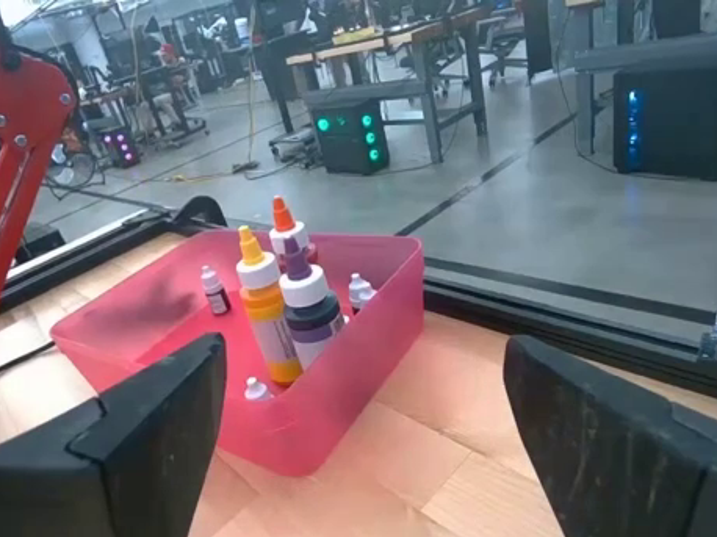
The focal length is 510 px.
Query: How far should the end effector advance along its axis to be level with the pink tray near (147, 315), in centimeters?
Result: About 34.1 cm.
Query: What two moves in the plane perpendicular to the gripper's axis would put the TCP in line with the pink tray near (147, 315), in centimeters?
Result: Left: 17.8 cm / down: 14.0 cm.
